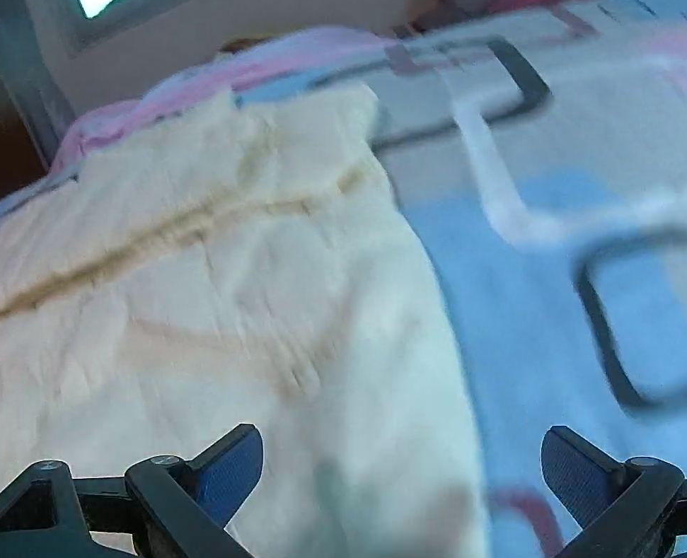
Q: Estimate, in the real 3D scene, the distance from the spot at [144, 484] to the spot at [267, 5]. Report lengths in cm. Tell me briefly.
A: The spot at [144, 484] and the spot at [267, 5] sit about 202.1cm from each other.
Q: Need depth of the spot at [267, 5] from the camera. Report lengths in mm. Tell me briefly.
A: The camera is separated from the spot at [267, 5] by 1784mm.
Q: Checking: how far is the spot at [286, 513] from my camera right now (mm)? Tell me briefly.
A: The spot at [286, 513] sits 191mm from the camera.
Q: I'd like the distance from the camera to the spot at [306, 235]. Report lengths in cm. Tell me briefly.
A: The spot at [306, 235] is at a depth of 33.1cm.
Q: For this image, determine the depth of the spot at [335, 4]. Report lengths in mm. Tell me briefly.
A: Relative to the camera, the spot at [335, 4] sits at a depth of 1795mm.
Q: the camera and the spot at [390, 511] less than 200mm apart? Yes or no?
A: Yes
